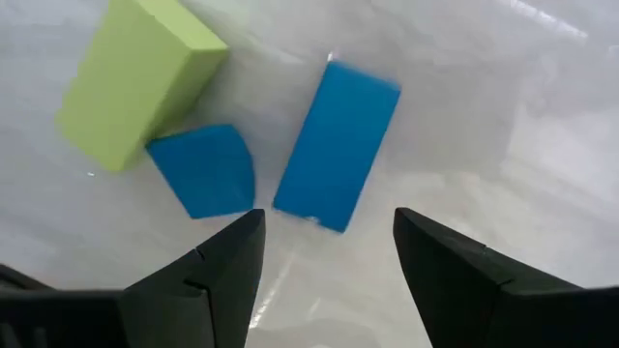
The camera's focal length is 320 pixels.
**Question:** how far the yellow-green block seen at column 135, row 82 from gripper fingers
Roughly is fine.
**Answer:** Distance from the claw tips to the yellow-green block seen at column 135, row 82 is estimated at 0.08 m.

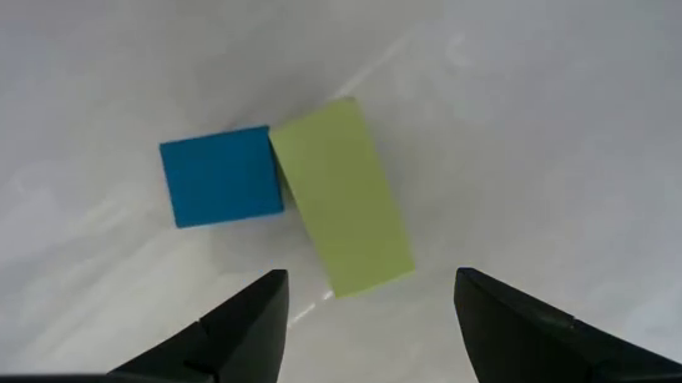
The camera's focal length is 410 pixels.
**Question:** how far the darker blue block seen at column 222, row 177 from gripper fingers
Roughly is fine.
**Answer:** Distance from the claw tips to the darker blue block seen at column 222, row 177 is estimated at 0.06 m.

